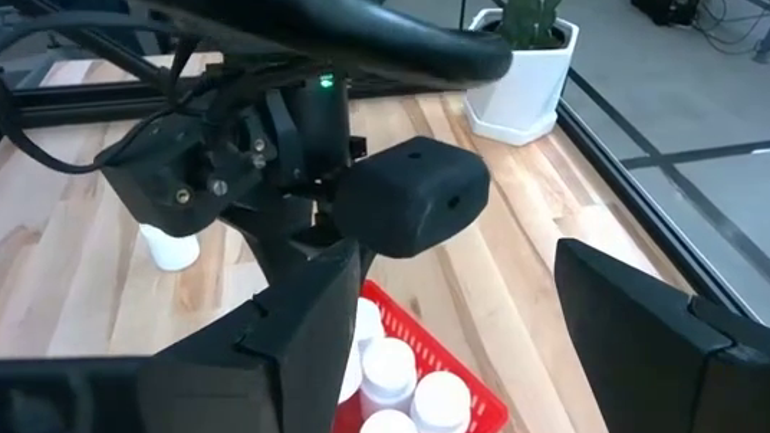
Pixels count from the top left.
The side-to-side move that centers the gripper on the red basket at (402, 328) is 2.7 centimetres to the left.
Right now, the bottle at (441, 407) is 22.1 centimetres from the gripper tips.
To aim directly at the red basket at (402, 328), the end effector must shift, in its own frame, down.
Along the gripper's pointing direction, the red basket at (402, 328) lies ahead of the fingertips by 20.0 centimetres.
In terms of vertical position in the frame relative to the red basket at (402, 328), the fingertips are further up.
